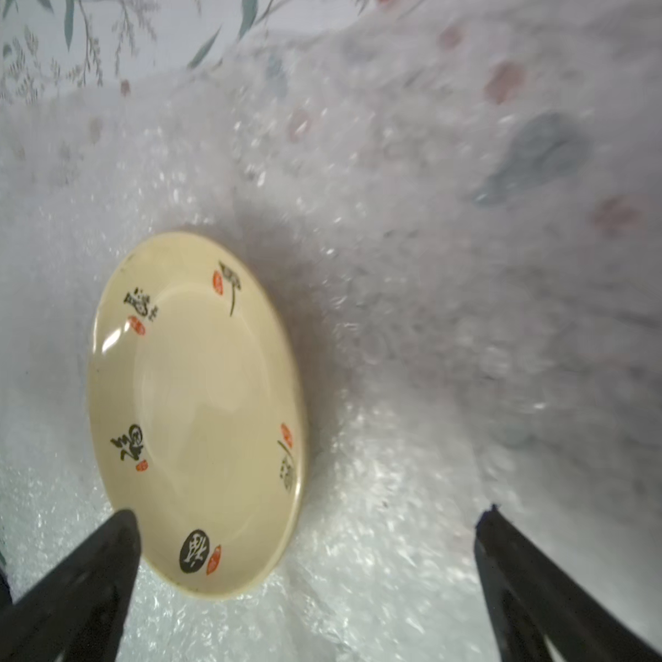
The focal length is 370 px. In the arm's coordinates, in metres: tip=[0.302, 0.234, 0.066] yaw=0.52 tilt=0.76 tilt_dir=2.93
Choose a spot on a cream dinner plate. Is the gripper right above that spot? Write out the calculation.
Cream dinner plate: at (196, 405)
Where the gripper would land: (391, 473)
Error right in the image ≈ -0.100 m
Error up in the image ≈ 0.013 m
Image right, in the arm's axes = (cos(yaw), sin(yaw)) = (cos(0.52), sin(0.52)) = (0.868, 0.497)
Image up, in the arm's axes = (-sin(yaw), cos(yaw)) = (-0.497, 0.868)
Move = error right × image right + error up × image up = -0.100 × (0.868, 0.497) + 0.013 × (-0.497, 0.868) = (-0.093, -0.038) m
Target = tip + move = (0.302, 0.234) + (-0.093, -0.038) = (0.209, 0.196) m
Distance to move = √((-0.093)² + (-0.038)²) = 0.100 m
Lined up (within 0.02 m)? 0.100 ≥ 0.02, so no
